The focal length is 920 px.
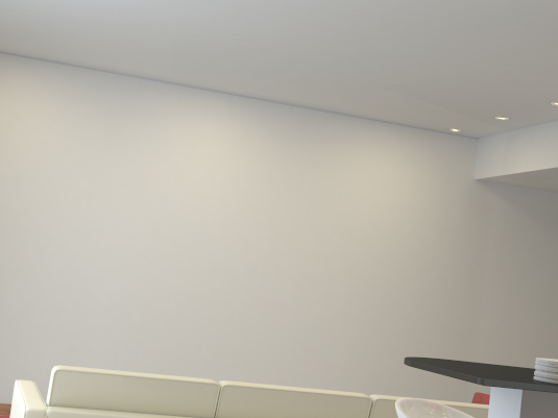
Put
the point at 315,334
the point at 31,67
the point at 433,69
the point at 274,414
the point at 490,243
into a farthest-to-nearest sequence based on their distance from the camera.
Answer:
the point at 490,243 > the point at 315,334 > the point at 31,67 > the point at 433,69 > the point at 274,414

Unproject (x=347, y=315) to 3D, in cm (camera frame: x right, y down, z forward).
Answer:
(68, 105, 912)

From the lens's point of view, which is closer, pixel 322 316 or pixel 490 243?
pixel 322 316

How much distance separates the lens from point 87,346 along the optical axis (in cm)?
830

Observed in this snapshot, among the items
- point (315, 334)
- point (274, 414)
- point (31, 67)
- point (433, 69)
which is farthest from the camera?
point (315, 334)

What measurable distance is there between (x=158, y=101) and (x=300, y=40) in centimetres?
231

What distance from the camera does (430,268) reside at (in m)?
9.42

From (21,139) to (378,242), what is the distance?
3.59 meters

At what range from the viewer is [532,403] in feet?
10.2

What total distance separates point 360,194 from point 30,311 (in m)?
3.37

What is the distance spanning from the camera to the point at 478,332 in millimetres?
9562

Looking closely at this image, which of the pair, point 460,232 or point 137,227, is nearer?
point 137,227

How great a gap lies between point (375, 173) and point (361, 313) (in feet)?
4.59

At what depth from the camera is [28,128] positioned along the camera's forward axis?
822 centimetres

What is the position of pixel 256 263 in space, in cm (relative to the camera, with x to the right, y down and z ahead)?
(-22, 52, 884)

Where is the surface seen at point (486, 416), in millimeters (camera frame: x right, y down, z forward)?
(1062, 1064, 4769)

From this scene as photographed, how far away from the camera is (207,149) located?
28.7ft

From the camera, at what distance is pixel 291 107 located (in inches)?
356

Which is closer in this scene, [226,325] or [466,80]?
[466,80]

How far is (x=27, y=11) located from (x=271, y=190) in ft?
10.1

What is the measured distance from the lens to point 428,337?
9.38 metres

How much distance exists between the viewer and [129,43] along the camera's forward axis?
7.35 m

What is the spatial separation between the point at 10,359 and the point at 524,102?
16.3ft
